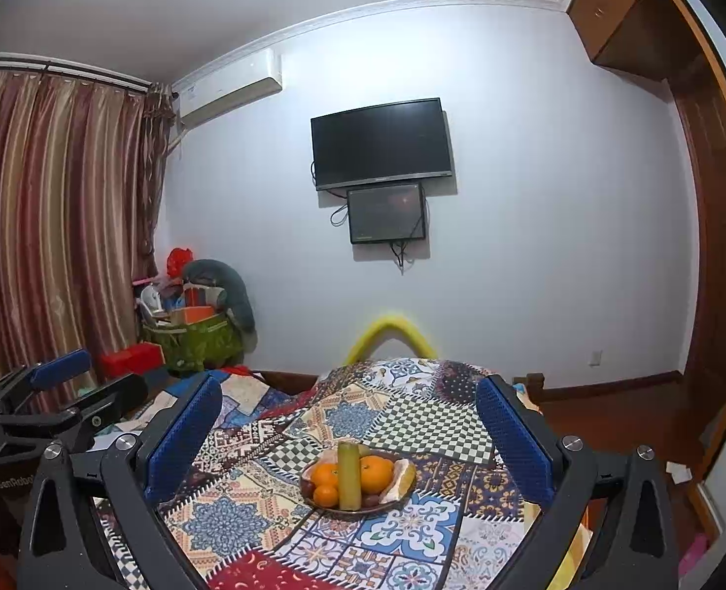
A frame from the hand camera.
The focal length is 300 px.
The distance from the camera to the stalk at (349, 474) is 0.39 meters.
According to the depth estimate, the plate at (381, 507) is 0.36 meters from the camera.
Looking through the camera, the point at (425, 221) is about 1.46 meters away.
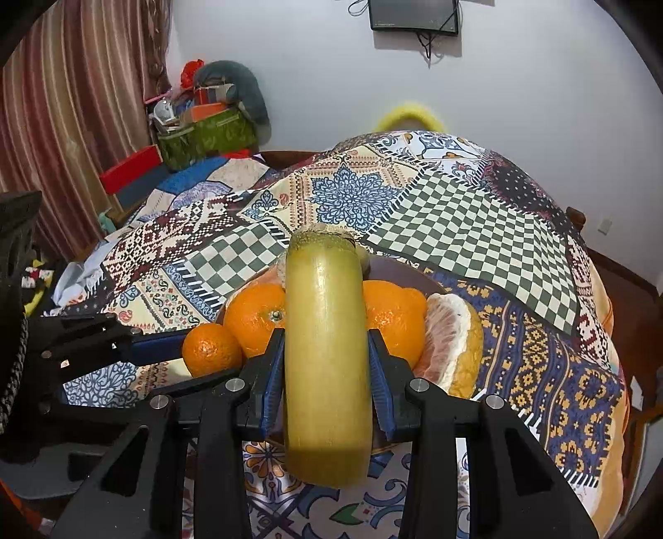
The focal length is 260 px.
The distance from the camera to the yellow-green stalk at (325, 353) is 0.09 meters.
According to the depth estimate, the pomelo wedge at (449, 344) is 0.13 meters from the camera.
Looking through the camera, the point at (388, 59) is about 0.86 meters away.
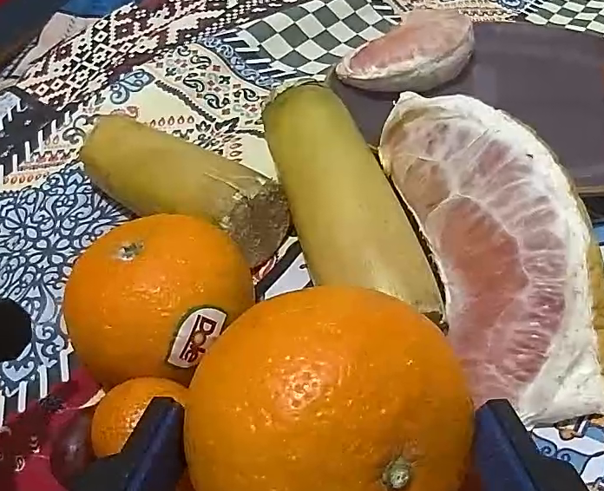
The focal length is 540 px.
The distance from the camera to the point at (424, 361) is 0.10 meters.
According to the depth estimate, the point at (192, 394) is 0.11 meters from the camera.
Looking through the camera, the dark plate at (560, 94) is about 0.25 meters away.
